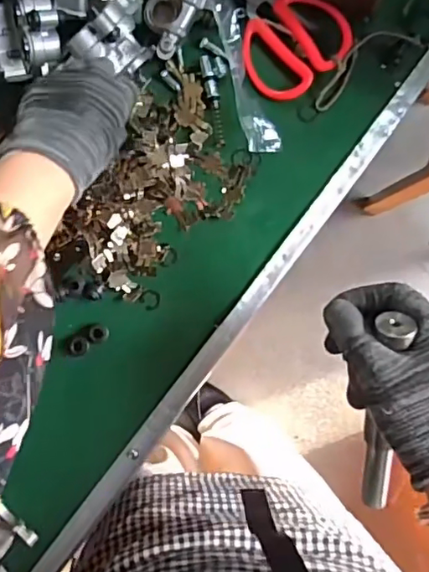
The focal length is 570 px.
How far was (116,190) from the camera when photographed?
0.51m

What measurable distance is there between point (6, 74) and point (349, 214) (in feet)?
3.07

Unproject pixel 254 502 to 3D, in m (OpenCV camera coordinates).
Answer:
(0.036, 0.208, 0.574)

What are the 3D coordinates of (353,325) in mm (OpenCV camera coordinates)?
(88, 24, 380)

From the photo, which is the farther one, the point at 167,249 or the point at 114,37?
the point at 167,249

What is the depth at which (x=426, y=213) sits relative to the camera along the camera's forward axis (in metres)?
1.23

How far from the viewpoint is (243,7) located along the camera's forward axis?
20.64 inches

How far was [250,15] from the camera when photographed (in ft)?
1.72

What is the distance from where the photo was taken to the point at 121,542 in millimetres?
587

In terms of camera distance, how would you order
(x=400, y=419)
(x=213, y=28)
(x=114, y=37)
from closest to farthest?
(x=400, y=419) → (x=114, y=37) → (x=213, y=28)

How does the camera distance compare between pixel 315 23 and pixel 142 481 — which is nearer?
pixel 315 23

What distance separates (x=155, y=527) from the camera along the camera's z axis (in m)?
0.60

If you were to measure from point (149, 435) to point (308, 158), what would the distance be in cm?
29.1

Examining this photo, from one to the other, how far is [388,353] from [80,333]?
26.6cm

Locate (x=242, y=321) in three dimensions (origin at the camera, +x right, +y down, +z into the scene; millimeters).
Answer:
(24, 30, 518)

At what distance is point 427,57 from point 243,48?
0.557 feet

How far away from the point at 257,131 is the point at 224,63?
0.237 feet

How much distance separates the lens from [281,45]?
0.52 metres

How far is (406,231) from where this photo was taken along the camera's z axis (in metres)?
1.24

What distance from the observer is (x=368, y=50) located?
0.53 m

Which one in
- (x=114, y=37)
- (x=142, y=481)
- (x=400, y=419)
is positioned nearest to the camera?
(x=400, y=419)

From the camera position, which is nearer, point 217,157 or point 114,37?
point 114,37

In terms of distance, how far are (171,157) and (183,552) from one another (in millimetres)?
366
